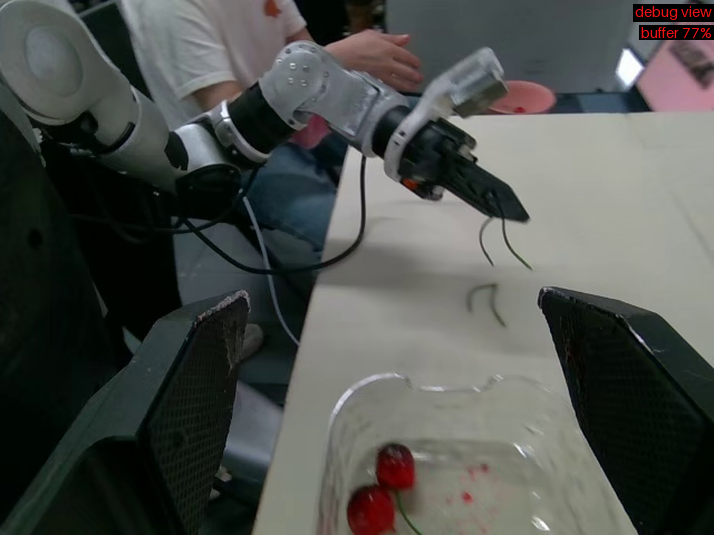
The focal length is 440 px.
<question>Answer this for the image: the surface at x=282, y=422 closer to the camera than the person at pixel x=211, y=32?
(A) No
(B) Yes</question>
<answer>B</answer>
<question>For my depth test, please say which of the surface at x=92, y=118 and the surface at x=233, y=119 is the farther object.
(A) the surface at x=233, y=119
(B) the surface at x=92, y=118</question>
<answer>A</answer>
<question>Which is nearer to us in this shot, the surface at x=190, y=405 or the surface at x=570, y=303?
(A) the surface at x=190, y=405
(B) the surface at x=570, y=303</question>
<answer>A</answer>
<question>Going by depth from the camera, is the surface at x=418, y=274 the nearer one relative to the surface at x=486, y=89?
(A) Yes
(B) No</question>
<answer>B</answer>
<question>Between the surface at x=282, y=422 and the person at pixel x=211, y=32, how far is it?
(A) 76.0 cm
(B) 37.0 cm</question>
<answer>A</answer>
